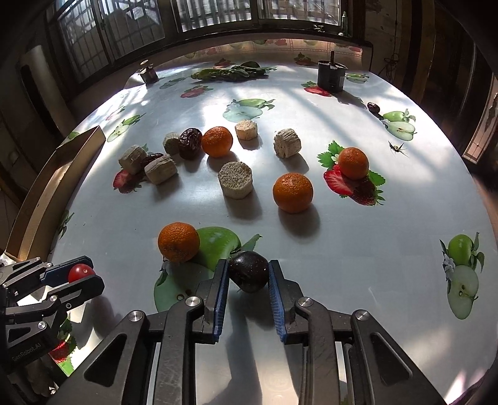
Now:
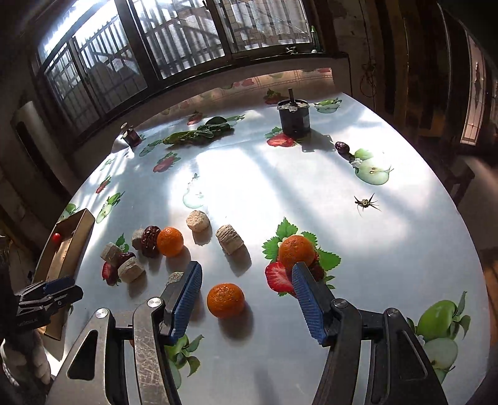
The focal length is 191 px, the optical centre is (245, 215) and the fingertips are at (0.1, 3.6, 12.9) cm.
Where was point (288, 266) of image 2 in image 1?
[347, 173]
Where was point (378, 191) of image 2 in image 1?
[406, 144]
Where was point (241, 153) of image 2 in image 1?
[280, 91]
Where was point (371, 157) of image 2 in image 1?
[398, 120]
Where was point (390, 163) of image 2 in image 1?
[413, 128]
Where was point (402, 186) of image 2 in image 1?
[424, 146]
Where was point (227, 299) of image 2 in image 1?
[302, 185]
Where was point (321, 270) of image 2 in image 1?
[371, 184]
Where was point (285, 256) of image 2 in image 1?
[348, 160]
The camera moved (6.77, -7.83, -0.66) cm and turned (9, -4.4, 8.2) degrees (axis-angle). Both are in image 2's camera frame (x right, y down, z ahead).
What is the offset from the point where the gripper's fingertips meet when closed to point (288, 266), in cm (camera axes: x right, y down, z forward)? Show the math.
Match in image 1: (347, 173)
Lens distortion: too large to triangulate
Depth ≈ 16.7 cm
Right of the camera ≈ 3.9 cm
Down from the camera ≈ 4.7 cm
From the fingertips = (right, down, depth) - fingertips = (3.9, 4.7, 16.7) - (0.1, 3.6, 12.9) = (3.8, 1.1, 3.8) cm
Between the fingers? no
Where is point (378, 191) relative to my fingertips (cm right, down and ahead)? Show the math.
Match in image 1: (406, 144)
Lens distortion: too large to triangulate
Depth ≈ 20.0 cm
Right of the camera ≈ 17.0 cm
Down from the camera ≈ -3.1 cm
From the fingertips = (right, down, depth) - fingertips = (17.0, -3.1, 20.0) - (0.1, 3.6, 12.9) = (16.9, -6.7, 7.1) cm
Between the fingers? no
